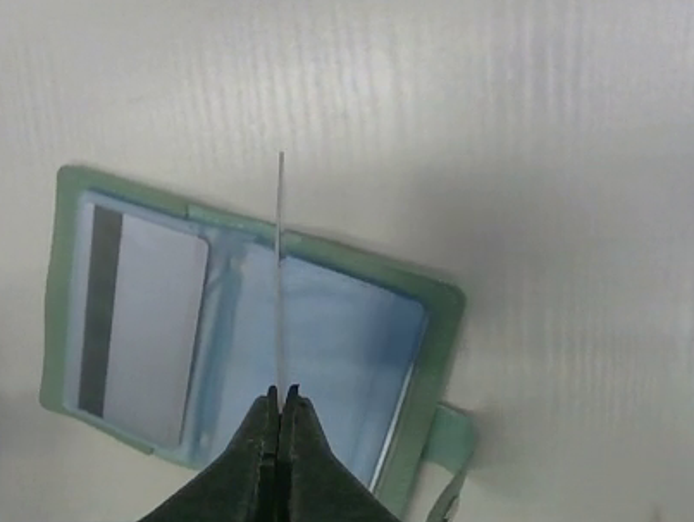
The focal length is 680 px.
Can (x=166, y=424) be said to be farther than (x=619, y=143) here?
Yes

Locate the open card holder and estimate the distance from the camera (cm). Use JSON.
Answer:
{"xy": [343, 355], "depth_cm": 23.1}

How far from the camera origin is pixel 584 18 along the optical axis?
195 mm

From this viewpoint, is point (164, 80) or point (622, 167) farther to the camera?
point (164, 80)

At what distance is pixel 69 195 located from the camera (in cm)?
25.4

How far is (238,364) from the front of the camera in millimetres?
236

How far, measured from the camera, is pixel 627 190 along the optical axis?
199mm

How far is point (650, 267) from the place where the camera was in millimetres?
200

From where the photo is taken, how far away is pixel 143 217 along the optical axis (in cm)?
23.8

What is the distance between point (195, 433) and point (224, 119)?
115 millimetres

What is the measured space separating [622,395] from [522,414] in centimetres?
3.1

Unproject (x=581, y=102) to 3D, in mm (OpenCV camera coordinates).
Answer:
(66, -44, 199)

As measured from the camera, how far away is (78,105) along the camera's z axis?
0.248 metres

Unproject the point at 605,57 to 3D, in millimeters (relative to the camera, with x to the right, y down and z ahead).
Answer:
(71, -56, 195)

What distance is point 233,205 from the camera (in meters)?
0.236

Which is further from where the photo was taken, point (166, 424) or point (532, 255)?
point (166, 424)

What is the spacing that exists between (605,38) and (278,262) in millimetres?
117

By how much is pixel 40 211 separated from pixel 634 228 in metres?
0.212
